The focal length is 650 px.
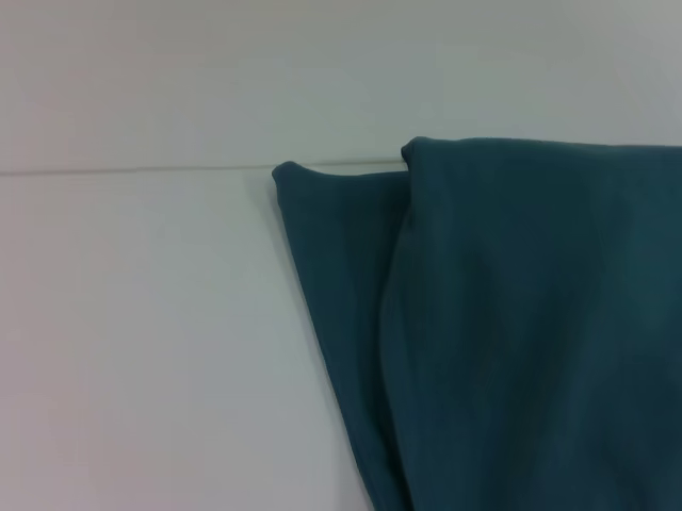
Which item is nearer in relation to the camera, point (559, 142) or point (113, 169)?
point (113, 169)

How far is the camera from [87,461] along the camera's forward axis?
208 millimetres

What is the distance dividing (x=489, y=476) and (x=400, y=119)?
8.10 inches

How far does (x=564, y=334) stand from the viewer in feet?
0.873

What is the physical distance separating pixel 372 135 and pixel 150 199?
124 mm

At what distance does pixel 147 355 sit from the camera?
0.237 metres

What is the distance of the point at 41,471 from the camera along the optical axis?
8.00 inches

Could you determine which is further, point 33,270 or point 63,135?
point 63,135

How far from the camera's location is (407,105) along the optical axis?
1.220ft

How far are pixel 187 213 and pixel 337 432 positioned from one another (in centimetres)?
12.0

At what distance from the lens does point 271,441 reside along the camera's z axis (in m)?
0.223

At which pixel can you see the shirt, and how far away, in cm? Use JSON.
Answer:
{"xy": [510, 340], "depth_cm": 25.9}

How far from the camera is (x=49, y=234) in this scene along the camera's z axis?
267mm

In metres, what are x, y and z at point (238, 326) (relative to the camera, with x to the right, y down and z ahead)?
(-0.037, 0.026, 0.252)

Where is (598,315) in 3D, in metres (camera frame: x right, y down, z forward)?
(0.111, 0.024, 0.276)

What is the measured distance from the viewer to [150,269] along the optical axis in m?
0.263

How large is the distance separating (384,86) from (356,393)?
207mm

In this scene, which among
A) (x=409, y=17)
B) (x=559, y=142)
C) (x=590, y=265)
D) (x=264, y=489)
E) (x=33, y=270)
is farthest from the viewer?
(x=409, y=17)
